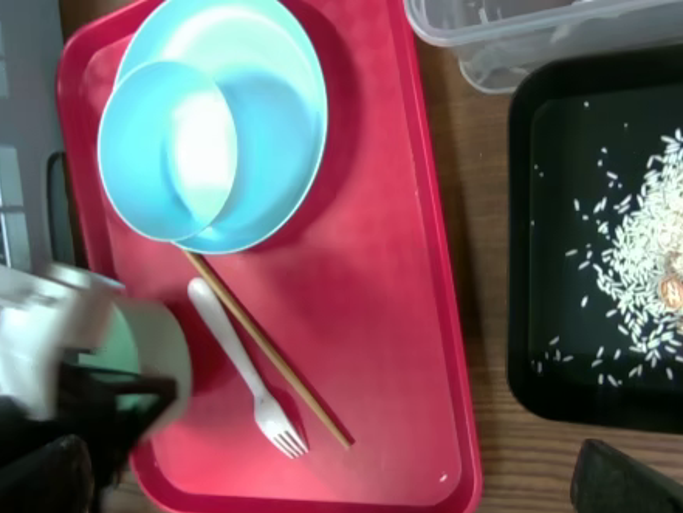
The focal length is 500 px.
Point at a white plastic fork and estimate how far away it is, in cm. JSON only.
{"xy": [279, 431], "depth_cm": 37.5}
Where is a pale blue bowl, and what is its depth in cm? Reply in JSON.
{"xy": [166, 129], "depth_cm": 38.4}
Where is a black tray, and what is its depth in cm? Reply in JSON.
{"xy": [634, 86], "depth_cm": 26.4}
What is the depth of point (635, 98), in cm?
26.6
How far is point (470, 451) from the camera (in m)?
0.316
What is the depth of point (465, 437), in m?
0.319
